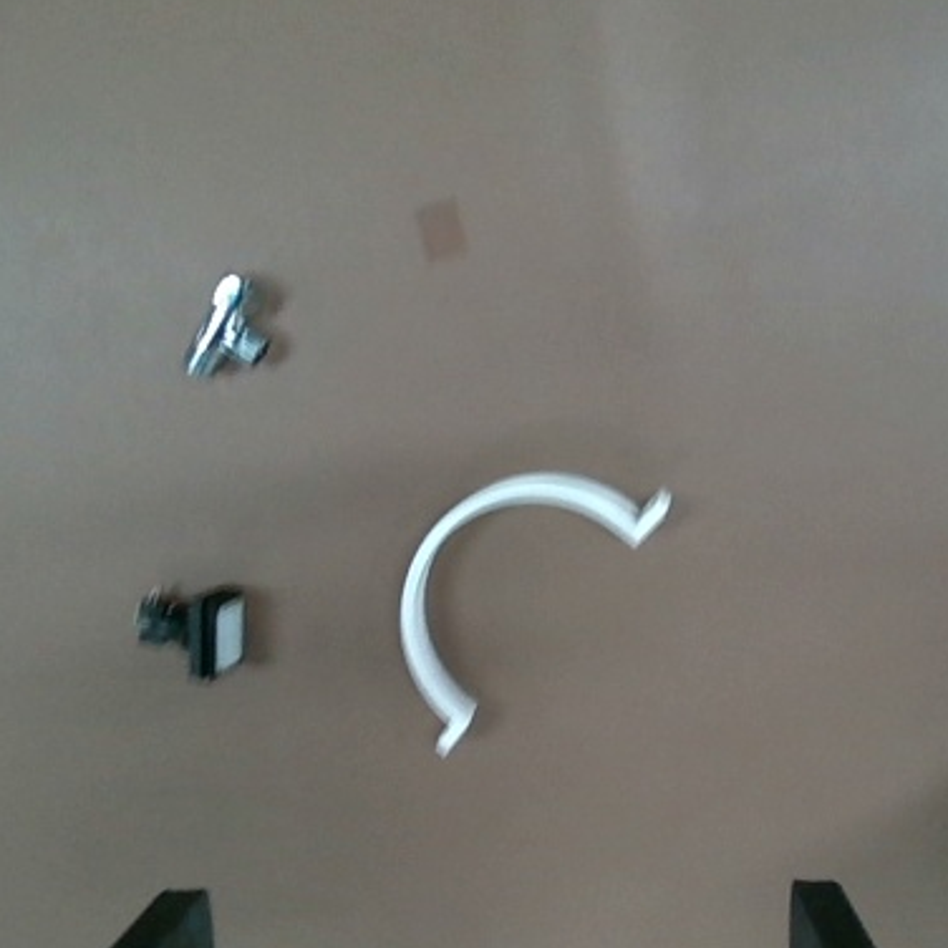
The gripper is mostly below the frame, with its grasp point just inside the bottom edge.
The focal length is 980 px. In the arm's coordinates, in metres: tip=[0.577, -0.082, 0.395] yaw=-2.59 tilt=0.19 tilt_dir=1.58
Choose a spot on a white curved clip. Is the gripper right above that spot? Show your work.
White curved clip: at (573, 492)
Where the gripper would land: (617, 470)
Error right in the image ≈ -0.023 m
Error up in the image ≈ -0.009 m
Image right, in the arm's axes = (cos(yaw), sin(yaw)) = (cos(-2.59), sin(-2.59)) = (-0.852, -0.524)
Image up, in the arm's axes = (-sin(yaw), cos(yaw)) = (0.524, -0.852)
Move = error right × image right + error up × image up = -0.023 × (-0.852, -0.524) + (-0.009) × (0.524, -0.852) = (0.015, 0.020) m
Target = tip + move = (0.577, -0.082) + (0.015, 0.020) = (0.592, -0.062) m
Distance to move = √(0.015² + 0.020²) = 0.025 m
Lined up (within 0.02 m)? 0.025 ≥ 0.02, so no
